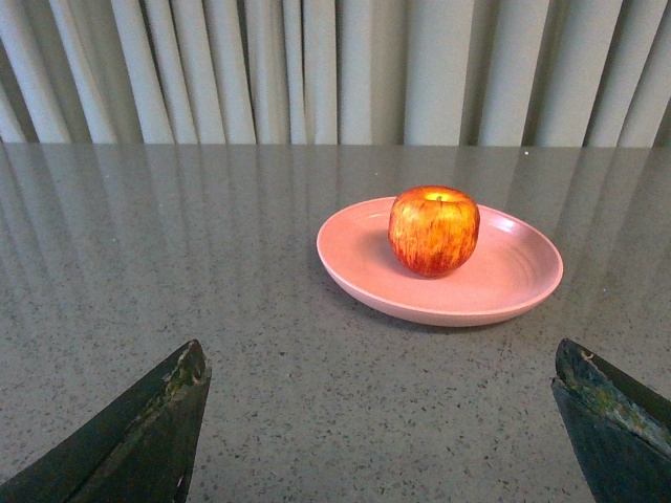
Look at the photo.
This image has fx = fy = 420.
The apple sits two hundred sixteen millimetres from the gripper's fingertips.
In the gripper's forward direction, the gap from the tips to the plate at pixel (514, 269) measures two hundred seventeen millimetres.
